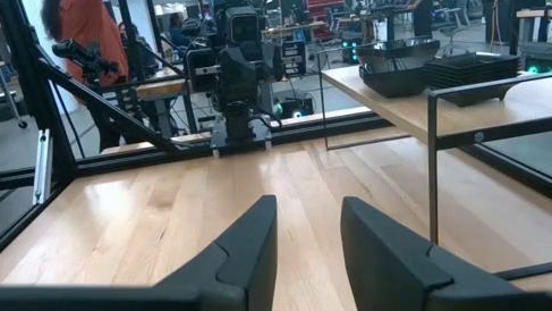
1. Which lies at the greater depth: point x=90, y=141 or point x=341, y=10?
Point x=341, y=10.
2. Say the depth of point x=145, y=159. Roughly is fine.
Approximately 767 millimetres.
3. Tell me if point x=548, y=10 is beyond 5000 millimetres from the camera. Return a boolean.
False
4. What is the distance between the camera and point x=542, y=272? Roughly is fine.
Approximately 343 millimetres.
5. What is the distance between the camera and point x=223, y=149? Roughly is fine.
Approximately 757 millimetres.
